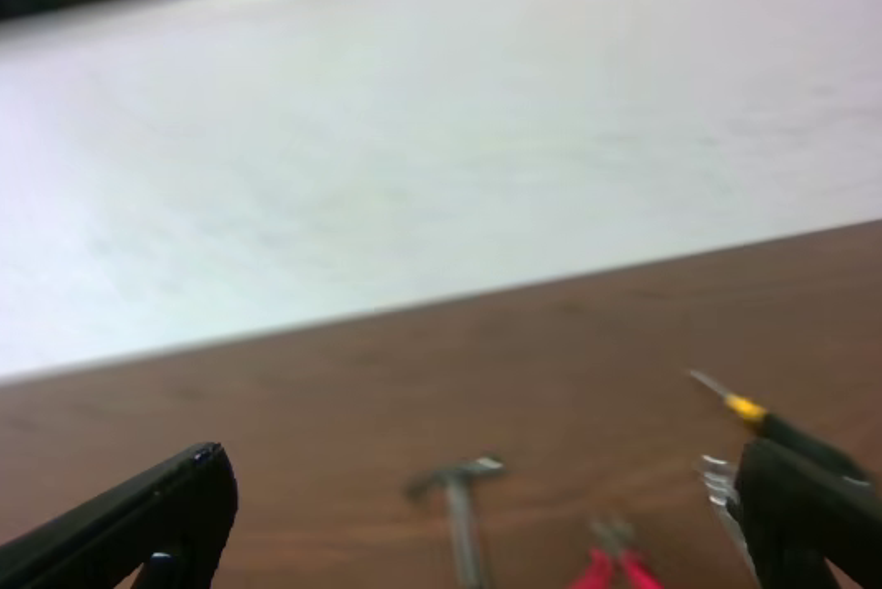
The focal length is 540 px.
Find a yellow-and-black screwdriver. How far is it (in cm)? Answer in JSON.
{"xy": [770, 424], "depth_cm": 35.4}
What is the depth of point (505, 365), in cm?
49.5
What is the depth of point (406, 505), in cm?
36.4
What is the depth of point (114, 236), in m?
0.604
